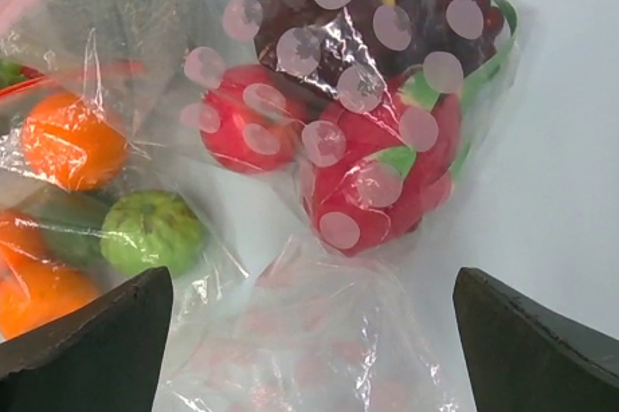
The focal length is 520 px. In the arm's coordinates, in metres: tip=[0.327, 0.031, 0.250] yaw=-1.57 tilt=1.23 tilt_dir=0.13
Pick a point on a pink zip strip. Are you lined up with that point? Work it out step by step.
Pink zip strip: pixel (19, 4)
Where the gripper would land if it went straight down: (416, 362)
Error right in the image: about -0.201 m
Error up in the image: about 0.208 m
Image right, in the arm's axes = (cos(yaw), sin(yaw)) = (cos(-1.57), sin(-1.57)) = (0.001, -1.000)
Image up, in the arm's axes = (-sin(yaw), cos(yaw)) = (1.000, 0.001)
Move = error right * image right + error up * image up = -0.201 * (0.001, -1.000) + 0.208 * (1.000, 0.001) = (0.208, 0.201) m
New position = tip + move = (0.327, 0.031) + (0.208, 0.201) = (0.535, 0.232) m
Distance to move = sqrt(0.208^2 + 0.201^2) = 0.289 m
Lined up (within 0.02 m)? 0.289 >= 0.02, so no
